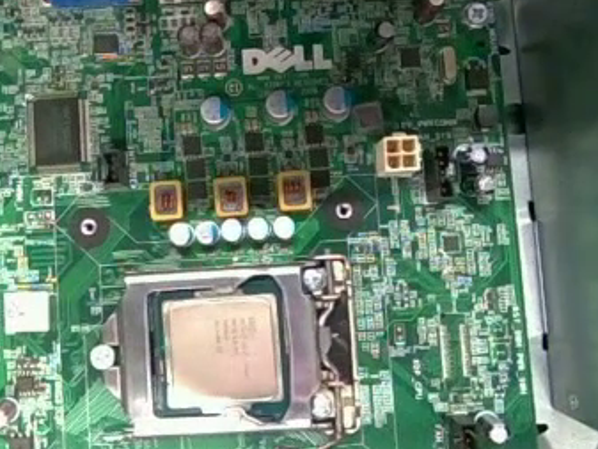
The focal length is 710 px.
1. What's the camera depth reading for the cpu at (220,350) (meters)? Digits only.
0.197
2. What's the distance to the green board at (396,299) from the camera position (meters)? Digits only.
0.209
3. What depth would a depth sensor at the camera report for the spot at pixel (432,316) (meters)? Digits only.
0.209
4. how far away is the spot at pixel (550,155) from the camera in this shot
[meters] Digits only.
0.207
5. Calculate the distance from the spot at pixel (593,213) to the green board at (396,299). [meters] Digits only.
0.057
6. 0.1 metres — is the spot at pixel (593,213) closer than that to the camera? Answer yes or no.
no
7. What's the distance between the cpu at (220,350) and the spot at pixel (362,196) (meters)? Digits only.
0.061
